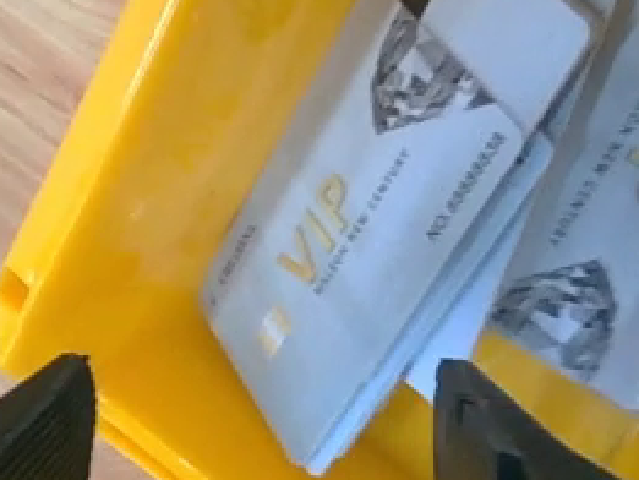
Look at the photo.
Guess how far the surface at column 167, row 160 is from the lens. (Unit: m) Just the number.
0.192
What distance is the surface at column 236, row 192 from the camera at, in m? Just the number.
0.230
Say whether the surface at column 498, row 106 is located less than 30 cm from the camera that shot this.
yes
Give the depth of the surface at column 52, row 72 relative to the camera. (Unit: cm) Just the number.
26.9
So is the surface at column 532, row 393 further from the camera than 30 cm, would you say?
no
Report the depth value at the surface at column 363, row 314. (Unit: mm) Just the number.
215
